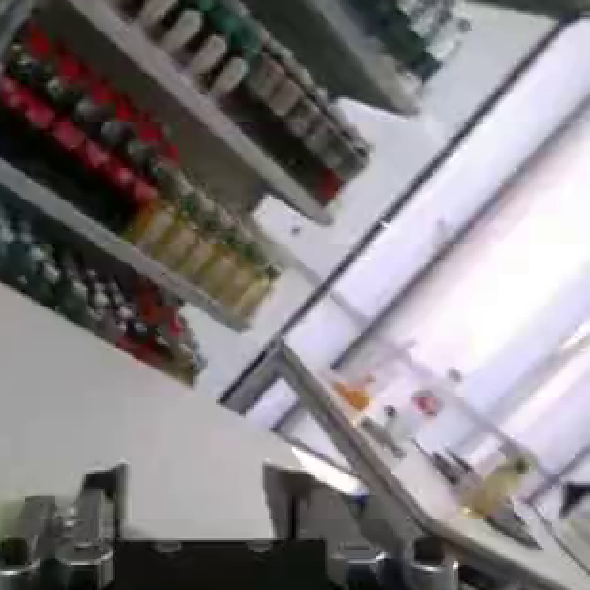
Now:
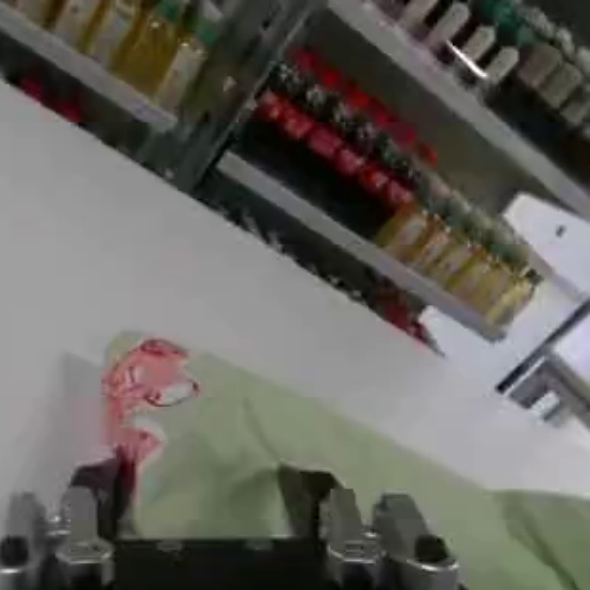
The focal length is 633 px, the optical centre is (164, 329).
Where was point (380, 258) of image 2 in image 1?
[134, 255]
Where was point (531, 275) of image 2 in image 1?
[270, 271]
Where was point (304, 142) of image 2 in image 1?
[47, 133]
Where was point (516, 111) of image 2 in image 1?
[247, 117]
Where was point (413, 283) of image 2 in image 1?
[165, 280]
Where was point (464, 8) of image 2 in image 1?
[197, 16]
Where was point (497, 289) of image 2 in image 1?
[242, 283]
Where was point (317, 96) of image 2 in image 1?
[58, 87]
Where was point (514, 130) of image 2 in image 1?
[248, 136]
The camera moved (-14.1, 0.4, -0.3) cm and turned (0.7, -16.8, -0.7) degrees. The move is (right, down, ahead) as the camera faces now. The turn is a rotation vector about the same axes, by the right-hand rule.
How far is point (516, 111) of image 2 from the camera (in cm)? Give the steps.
Same point in image 1: (247, 117)
Lens distortion: small
Corrected for the turn = (247, 117) rotated by (-0.7, 16.8, 0.7) degrees = (451, 110)
Shift in x = 451 - 516 = -65 px
Pixels from centre = 451 - 164 = 287 px
Depth = (focal length × move right - pixels from centre × move ahead) / shift = (633 × (-14.1) - 287 × (-0.3)) / (-65) = (-8925.3 - (-86.1)) / (-65) = -8839.2 / (-65) = 136.0 cm
